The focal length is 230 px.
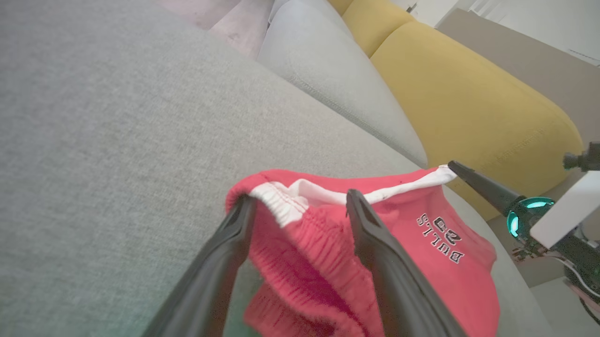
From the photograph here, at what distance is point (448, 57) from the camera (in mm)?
917

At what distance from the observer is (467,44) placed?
1.25m

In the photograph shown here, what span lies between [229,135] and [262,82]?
5.04 inches

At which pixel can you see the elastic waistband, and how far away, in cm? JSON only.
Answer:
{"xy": [281, 210], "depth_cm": 9.7}

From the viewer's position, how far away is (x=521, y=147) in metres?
0.60

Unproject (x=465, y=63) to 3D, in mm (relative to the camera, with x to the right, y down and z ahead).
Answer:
(624, -439, 843)

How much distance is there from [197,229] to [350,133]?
0.895 ft

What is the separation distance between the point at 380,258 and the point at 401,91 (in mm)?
1164

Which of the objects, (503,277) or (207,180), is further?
(503,277)

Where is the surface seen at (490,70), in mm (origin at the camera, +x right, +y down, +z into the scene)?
(654, -374, 762)

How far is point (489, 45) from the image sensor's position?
44.57 inches

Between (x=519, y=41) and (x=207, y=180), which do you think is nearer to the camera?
(x=207, y=180)

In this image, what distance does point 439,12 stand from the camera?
1548 millimetres

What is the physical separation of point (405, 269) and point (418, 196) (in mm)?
215

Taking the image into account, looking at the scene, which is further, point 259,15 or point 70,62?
point 259,15

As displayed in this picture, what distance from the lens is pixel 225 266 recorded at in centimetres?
7.1

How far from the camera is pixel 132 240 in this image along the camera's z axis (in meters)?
0.10

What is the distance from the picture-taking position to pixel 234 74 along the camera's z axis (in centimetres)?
24.8
